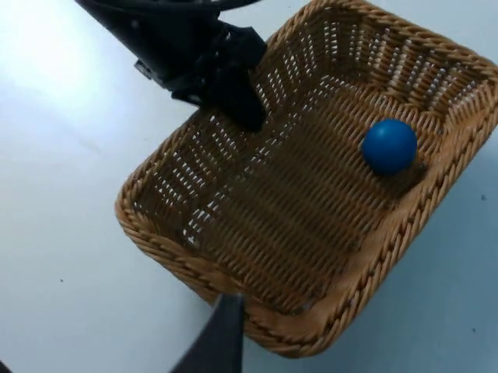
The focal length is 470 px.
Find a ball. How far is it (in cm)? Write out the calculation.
Position in the image: (390, 144)
Endpoints: (389, 118), (389, 175)
Size in pixels = 175 − 118 = 57 px
Real size ≈ 5.0 cm
Distance = focal length × real size ÷ size in pixels = 470 × 5.0 ÷ 57 = 41.2 cm
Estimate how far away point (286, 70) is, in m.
0.450
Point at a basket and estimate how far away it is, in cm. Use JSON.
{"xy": [179, 256], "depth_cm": 31.2}
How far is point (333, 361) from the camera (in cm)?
37.8
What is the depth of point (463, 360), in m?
0.375
